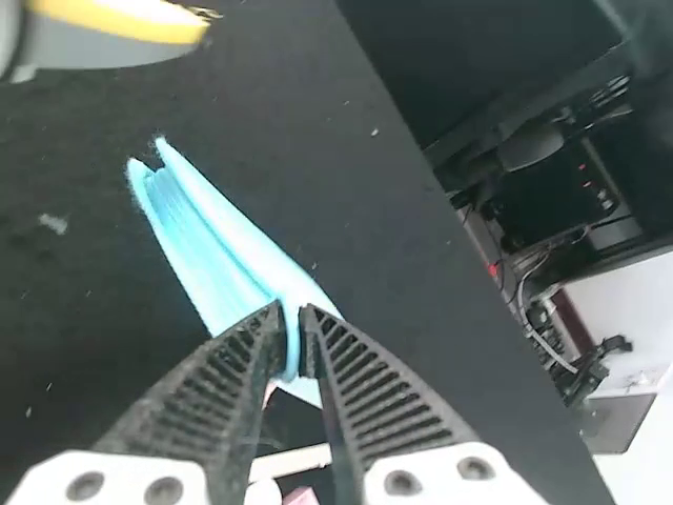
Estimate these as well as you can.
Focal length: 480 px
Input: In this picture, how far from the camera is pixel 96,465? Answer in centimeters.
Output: About 7.4 centimeters.
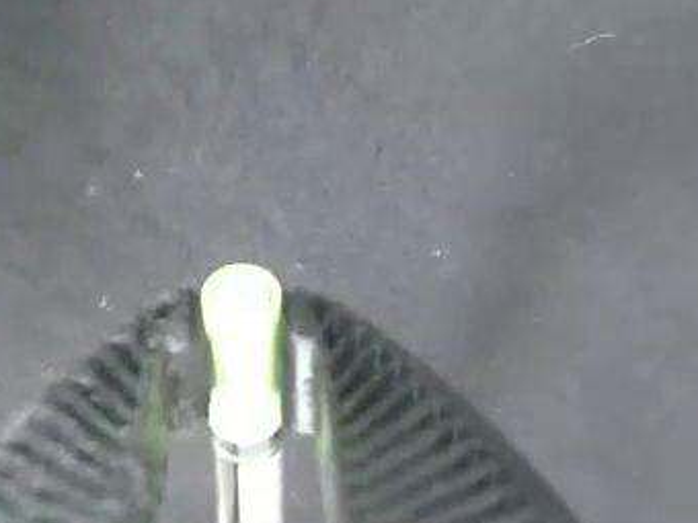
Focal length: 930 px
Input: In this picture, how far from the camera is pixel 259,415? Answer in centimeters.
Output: About 12.6 centimeters.
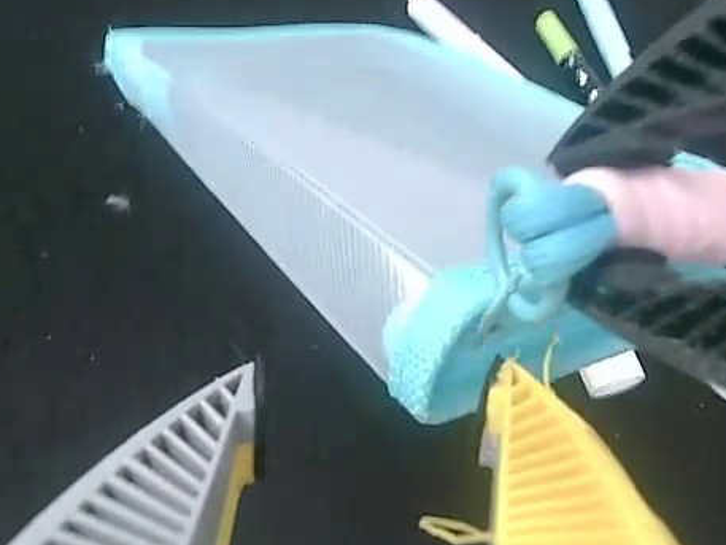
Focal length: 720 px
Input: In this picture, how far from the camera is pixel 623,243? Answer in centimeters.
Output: About 13.2 centimeters.
